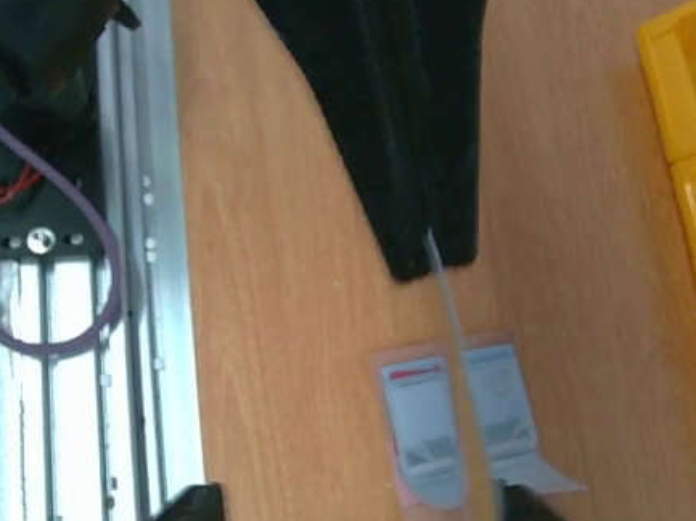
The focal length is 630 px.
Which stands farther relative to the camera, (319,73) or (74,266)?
(74,266)

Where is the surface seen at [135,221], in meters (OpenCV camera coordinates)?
(-0.138, -0.025, 0.413)

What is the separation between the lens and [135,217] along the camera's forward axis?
414 mm

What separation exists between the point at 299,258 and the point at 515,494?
349mm

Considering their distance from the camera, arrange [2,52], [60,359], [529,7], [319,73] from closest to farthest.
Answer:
[319,73] → [2,52] → [60,359] → [529,7]

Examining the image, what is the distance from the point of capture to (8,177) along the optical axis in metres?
0.39

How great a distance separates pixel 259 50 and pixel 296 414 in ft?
0.86

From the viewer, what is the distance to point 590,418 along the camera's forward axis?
437mm

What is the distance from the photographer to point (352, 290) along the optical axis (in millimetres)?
428

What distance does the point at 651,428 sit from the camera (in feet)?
1.46

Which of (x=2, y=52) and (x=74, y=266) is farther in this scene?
(x=74, y=266)

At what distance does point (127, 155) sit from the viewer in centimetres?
42.5

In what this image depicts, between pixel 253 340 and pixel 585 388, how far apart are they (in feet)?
0.78

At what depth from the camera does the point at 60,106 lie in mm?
366

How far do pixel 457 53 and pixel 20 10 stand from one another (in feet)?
0.91

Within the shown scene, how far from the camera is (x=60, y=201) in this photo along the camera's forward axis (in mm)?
392

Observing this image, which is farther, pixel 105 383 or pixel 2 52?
pixel 105 383

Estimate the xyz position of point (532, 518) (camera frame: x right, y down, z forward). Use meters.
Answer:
(0.023, 0.032, 0.075)

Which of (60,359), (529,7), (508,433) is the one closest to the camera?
(60,359)

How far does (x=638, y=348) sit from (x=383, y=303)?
19.7cm

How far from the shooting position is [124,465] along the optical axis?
36.7cm

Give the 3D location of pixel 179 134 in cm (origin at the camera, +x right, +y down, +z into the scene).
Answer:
(-11.5, -8.5, 43.5)
